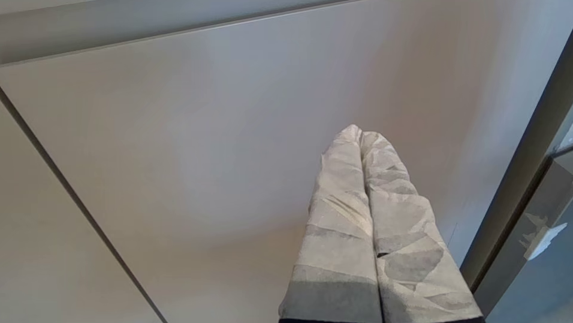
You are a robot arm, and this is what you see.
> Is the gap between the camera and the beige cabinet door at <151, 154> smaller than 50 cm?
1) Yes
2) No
1)
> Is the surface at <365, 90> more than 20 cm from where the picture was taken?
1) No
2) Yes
2)
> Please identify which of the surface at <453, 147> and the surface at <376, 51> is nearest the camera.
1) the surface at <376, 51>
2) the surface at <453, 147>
1)
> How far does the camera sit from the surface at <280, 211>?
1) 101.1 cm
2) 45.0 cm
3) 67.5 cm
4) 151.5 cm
2)
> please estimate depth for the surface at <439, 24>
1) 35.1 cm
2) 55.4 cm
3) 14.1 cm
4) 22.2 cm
1)
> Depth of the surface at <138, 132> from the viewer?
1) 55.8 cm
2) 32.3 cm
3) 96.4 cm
2)
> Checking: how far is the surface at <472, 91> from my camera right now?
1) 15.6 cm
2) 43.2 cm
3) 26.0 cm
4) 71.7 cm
2)
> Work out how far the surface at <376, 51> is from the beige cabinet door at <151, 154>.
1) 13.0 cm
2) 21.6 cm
2)
